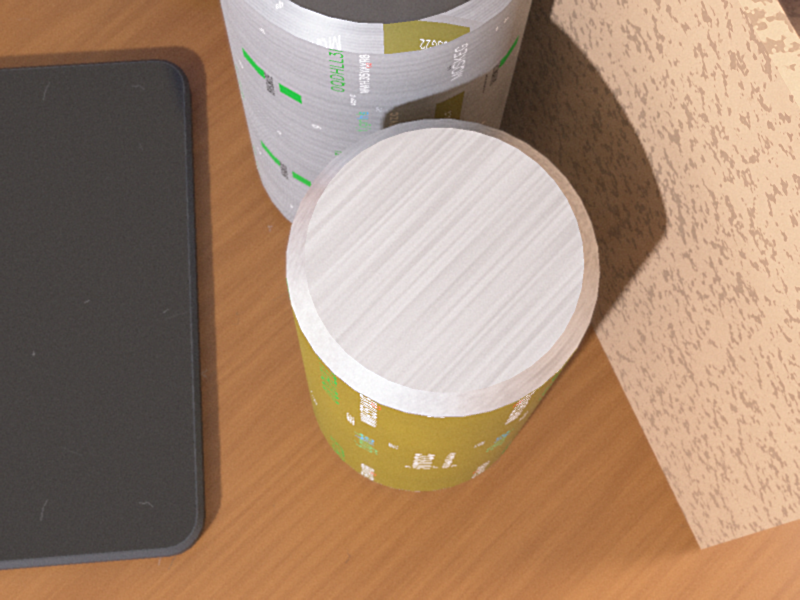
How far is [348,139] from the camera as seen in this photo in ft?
0.937

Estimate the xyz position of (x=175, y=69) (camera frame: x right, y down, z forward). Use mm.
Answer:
(-73, -75, 379)

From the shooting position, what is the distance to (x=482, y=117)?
300mm

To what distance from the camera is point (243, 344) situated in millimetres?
361

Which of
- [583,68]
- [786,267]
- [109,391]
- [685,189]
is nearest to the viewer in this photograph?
[786,267]

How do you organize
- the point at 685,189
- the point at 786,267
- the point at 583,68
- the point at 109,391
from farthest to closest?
the point at 109,391
the point at 583,68
the point at 685,189
the point at 786,267

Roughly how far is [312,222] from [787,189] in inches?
3.70

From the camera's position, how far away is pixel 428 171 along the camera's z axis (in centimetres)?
24.8

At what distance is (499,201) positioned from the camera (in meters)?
0.246

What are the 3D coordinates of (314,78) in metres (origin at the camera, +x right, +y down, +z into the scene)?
(-0.019, -0.049, 0.260)

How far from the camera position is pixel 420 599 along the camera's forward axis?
0.341 meters

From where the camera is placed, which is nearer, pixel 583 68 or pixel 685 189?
pixel 685 189

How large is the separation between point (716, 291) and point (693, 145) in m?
0.037

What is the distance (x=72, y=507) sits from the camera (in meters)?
0.337

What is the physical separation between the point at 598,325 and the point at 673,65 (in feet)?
0.430

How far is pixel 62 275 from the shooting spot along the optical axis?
357 mm

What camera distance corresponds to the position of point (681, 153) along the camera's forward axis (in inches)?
10.01

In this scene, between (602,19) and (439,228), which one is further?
(602,19)

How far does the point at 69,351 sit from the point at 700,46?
0.210m

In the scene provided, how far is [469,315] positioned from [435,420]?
0.074 feet

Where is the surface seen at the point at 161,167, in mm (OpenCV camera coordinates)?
(-75, -42, 369)
